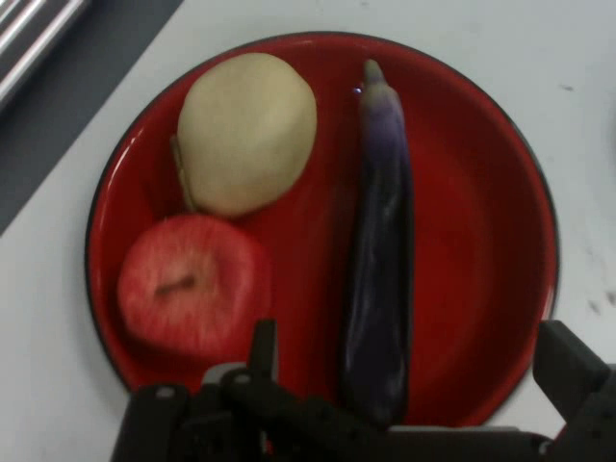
Give a pixel on the red plate, and its distance along the optical axis in centimetres. (Use "skip" if it's out of view.)
=> (500,173), 32.2 cm
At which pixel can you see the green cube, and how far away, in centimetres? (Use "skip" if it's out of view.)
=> skip
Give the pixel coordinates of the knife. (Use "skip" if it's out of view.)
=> skip
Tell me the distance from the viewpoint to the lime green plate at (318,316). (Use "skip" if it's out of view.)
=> skip
